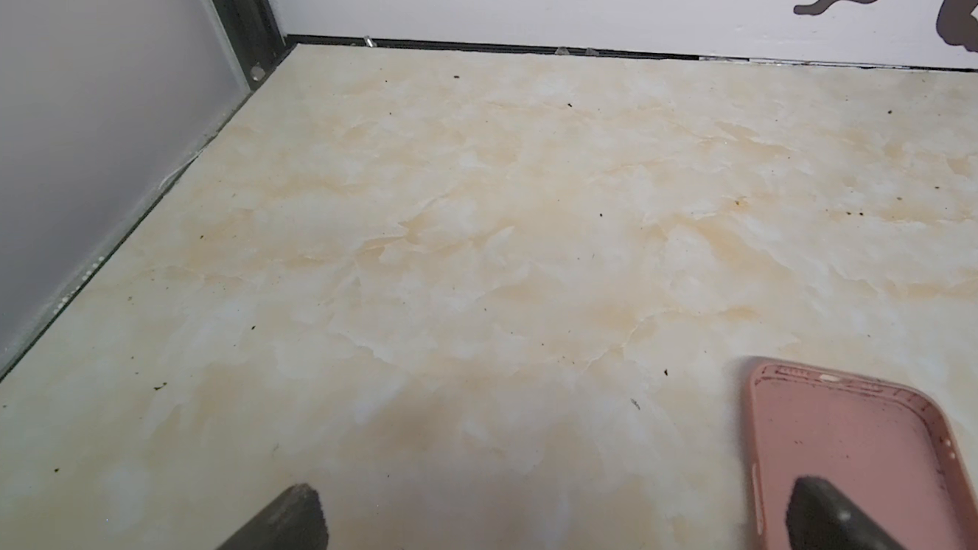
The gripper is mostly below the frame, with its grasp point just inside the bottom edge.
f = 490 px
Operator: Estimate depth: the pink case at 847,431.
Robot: 192 mm
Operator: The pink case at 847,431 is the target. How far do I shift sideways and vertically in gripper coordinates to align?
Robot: 116 mm right / 63 mm down
